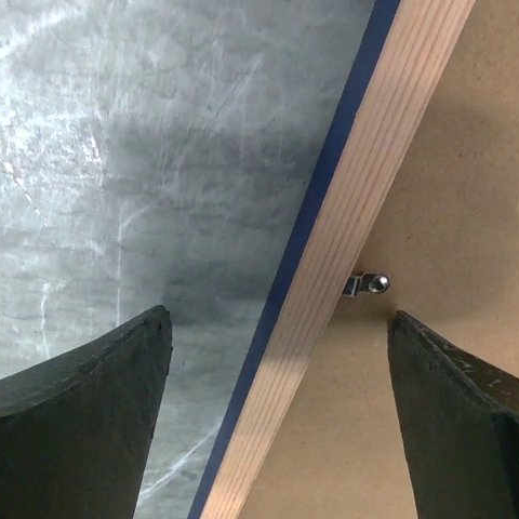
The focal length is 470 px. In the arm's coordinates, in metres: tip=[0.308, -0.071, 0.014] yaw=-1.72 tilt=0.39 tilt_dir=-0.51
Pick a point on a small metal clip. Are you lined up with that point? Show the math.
Small metal clip: pixel (371, 281)
Where the gripper would land: (279, 317)
Offset right in the picture ~ 0.027 m
Offset up in the picture ~ 0.013 m
Picture right, in the arm's axes = (cos(yaw), sin(yaw)) = (cos(-1.72), sin(-1.72)) = (-0.149, -0.989)
Picture up, in the arm's axes = (-sin(yaw), cos(yaw)) = (0.989, -0.149)
Move = offset right * picture right + offset up * picture up = 0.027 * (-0.149, -0.989) + 0.013 * (0.989, -0.149) = (0.009, -0.029) m
Target = tip + move = (0.308, -0.071) + (0.009, -0.029) = (0.317, -0.100) m
Length of the move = sqrt(0.009**2 + (-0.029)**2) = 0.030 m
Lined up (within 0.02 m)? 0.030 >= 0.02, so no
